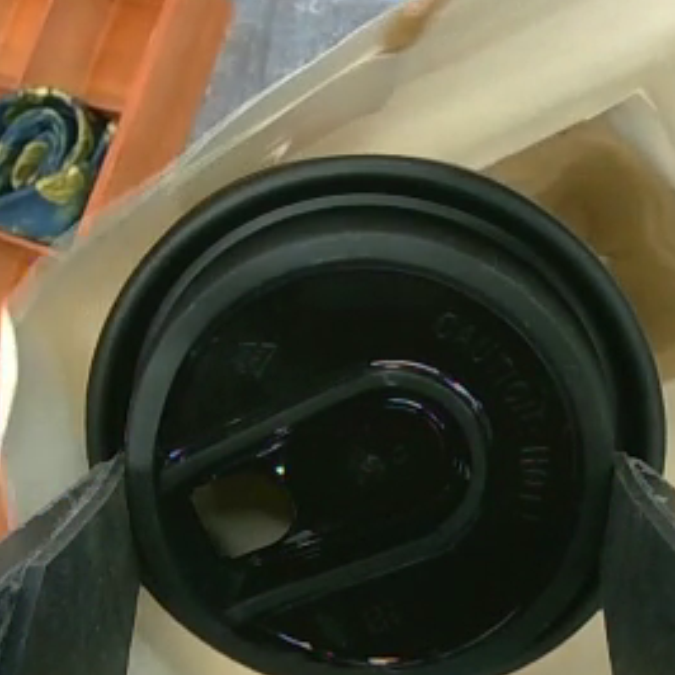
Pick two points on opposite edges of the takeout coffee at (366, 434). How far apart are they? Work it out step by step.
Real size ≈ 7.8 cm
Edge pixels: (263, 670), (479, 177)
Apparent size = √((479 - 263)² + (670 - 177)²) = 538 px
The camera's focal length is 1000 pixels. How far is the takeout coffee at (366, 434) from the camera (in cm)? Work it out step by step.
Depth = focal length · real size / apparent size = 1000 · 7.8 / 538 = 14.5 cm
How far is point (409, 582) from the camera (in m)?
0.145
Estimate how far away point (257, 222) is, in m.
0.143
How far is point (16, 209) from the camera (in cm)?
53.8
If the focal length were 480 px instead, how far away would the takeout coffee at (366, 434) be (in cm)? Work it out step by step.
Depth = focal length · real size / apparent size = 480 · 7.8 / 538 = 7.0 cm
